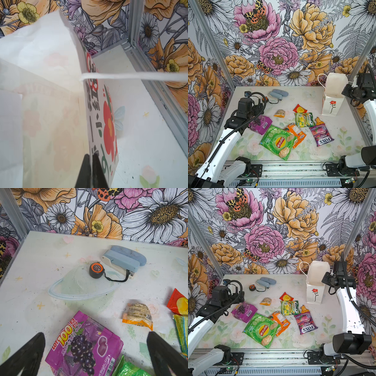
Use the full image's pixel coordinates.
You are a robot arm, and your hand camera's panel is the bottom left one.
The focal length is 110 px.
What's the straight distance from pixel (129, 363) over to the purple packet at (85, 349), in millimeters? 124mm
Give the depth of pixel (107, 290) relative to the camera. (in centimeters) 39.5cm
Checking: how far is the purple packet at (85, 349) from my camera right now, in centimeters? 24.8cm
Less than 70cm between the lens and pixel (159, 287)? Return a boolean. True
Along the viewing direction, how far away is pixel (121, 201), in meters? 0.406m
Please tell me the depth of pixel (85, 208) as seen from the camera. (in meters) 0.437m
